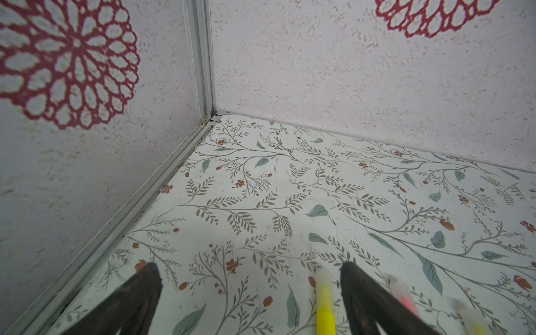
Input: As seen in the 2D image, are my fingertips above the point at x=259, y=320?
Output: yes
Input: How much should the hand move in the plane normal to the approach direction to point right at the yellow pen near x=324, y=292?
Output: 7.3 cm to the right, 10.0 cm down
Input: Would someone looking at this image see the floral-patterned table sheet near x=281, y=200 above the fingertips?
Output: yes
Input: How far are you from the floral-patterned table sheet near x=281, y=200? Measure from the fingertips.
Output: 18.1 cm
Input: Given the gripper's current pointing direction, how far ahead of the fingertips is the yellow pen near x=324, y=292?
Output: 5.1 cm
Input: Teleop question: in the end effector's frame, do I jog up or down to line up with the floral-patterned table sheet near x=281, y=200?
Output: down
